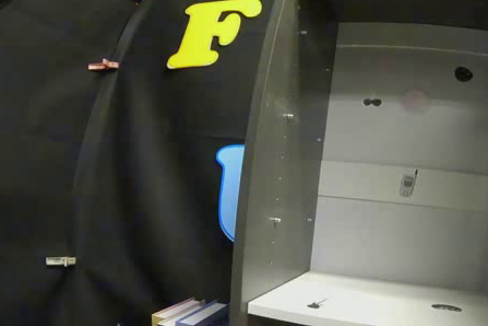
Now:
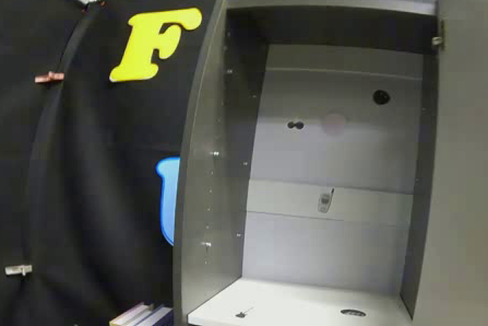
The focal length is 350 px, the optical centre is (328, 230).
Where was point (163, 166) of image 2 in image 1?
[223, 154]
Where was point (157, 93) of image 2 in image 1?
[218, 78]
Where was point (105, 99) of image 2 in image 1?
[161, 86]
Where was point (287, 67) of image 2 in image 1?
[359, 44]
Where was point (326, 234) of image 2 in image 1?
[409, 221]
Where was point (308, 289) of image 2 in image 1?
[387, 284]
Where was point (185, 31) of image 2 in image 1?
[245, 18]
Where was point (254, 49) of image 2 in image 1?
[323, 25]
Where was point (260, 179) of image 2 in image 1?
[334, 160]
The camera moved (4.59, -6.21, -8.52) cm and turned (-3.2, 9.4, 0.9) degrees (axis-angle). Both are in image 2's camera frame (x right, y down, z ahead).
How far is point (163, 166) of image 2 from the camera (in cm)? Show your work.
In image 1: (223, 154)
Lens distortion: too large to triangulate
Estimated depth ≈ 82.1 cm
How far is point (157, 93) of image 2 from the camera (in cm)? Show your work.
In image 1: (218, 78)
Lens distortion: too large to triangulate
Estimated depth ≈ 81.5 cm
